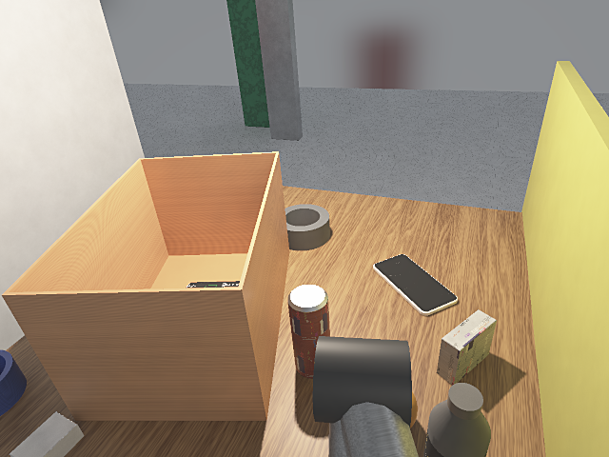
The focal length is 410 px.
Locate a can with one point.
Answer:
[307, 325]

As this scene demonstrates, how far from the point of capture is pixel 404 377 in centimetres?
25.6

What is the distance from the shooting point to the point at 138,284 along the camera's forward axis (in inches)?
28.96

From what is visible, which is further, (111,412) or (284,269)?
(284,269)

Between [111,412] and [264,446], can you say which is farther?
[111,412]

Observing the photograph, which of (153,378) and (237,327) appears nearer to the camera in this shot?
(237,327)

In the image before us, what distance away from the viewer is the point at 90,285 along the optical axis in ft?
1.949

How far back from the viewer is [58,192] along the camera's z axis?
1027 mm

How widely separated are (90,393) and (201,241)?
37.8 centimetres

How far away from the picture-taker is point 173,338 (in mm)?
464

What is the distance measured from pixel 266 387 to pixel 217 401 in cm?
6.5

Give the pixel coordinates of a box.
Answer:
(465, 347)

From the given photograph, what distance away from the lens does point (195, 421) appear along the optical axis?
0.543 meters

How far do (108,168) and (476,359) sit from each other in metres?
1.040

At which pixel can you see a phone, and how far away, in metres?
(415,285), 0.731 metres

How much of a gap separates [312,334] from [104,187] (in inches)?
34.53

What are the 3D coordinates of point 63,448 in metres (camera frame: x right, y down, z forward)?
(-0.297, 0.272, 0.510)

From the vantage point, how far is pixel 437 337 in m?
0.636

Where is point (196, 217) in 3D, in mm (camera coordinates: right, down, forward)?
(-214, -22, 820)

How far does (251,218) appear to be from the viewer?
815 mm
